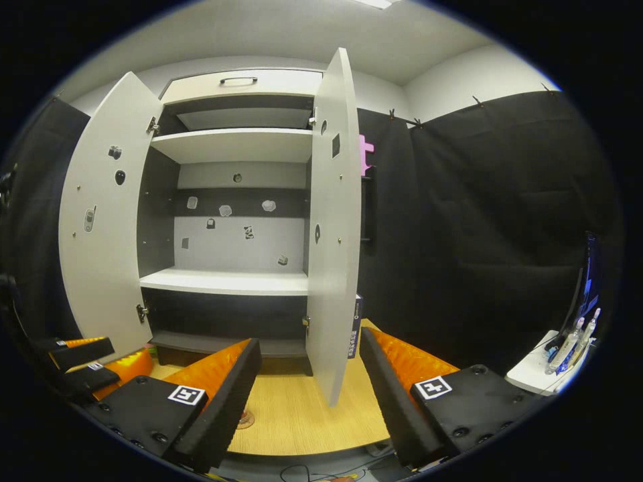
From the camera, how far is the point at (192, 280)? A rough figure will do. ~52 centimetres
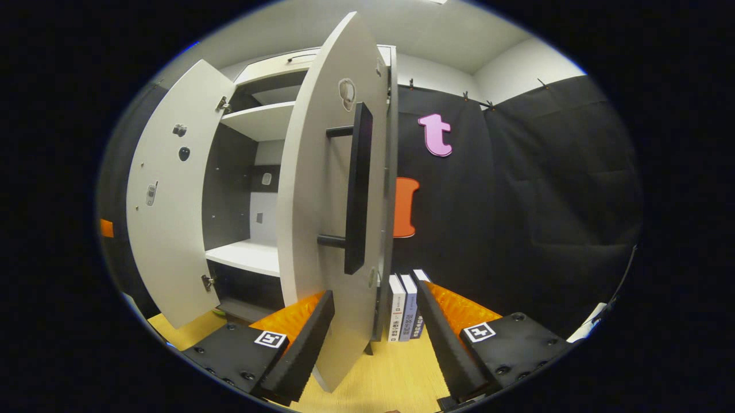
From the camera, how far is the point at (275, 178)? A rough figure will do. ~69 centimetres
